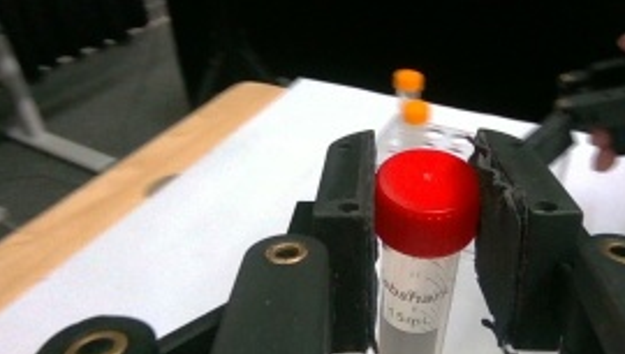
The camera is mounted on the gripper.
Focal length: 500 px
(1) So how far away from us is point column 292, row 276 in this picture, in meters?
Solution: That's 0.065 m.
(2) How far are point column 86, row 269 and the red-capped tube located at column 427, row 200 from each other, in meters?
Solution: My estimate is 0.401 m.
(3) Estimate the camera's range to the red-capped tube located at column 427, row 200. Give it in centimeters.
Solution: About 8.7 cm.
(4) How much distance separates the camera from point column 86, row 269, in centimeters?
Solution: The camera is 42.9 cm from point column 86, row 269.
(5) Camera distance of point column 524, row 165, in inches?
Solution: 3.2 in.
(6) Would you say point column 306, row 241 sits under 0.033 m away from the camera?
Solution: nope
